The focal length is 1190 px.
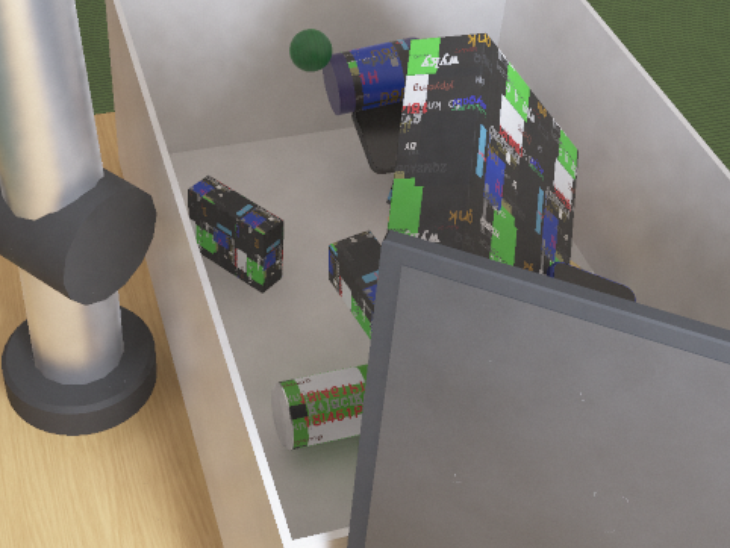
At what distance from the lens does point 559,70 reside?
3.591ft

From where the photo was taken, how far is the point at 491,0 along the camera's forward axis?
1173mm

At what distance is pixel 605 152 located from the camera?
1.04 m

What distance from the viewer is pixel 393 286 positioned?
1.511 ft

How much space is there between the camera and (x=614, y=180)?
103.4 centimetres

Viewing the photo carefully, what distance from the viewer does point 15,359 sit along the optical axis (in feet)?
3.08

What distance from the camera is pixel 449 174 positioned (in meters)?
0.70

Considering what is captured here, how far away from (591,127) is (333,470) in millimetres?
385

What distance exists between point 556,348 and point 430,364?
5.6cm

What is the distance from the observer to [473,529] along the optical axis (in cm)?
54.6

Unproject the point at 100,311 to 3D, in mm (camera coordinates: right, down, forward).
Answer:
(-197, 28, 883)

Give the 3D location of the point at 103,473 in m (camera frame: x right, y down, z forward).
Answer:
(-0.199, 0.152, 0.911)

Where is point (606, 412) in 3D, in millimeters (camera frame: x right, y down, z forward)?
(94, 54, 465)

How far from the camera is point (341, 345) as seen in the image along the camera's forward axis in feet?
3.33
